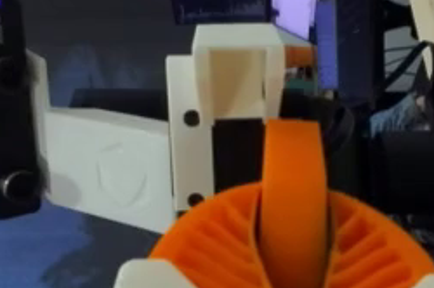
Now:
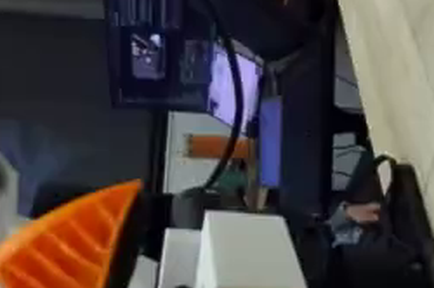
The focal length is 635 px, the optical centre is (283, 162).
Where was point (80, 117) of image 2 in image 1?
[148, 37]
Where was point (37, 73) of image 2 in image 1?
out of view
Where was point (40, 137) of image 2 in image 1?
[113, 61]
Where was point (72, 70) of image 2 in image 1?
out of view
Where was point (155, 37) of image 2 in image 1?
out of view
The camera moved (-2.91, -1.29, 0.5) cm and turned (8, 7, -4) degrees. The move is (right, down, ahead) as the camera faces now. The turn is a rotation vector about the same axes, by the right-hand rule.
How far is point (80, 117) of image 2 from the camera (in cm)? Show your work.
Same point in image 1: (148, 37)
Lens distortion: small
Without the rotation = (148, 37) rotated by (-8, -7, 4) degrees = (74, 113)
Parallax in x = 74 - 80 = -6 px, too small to triangulate
Depth by eye ≈ 253.7 cm
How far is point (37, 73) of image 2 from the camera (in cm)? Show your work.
Same point in image 1: out of view, so can't triangulate
Depth by eye ≈ 260.5 cm
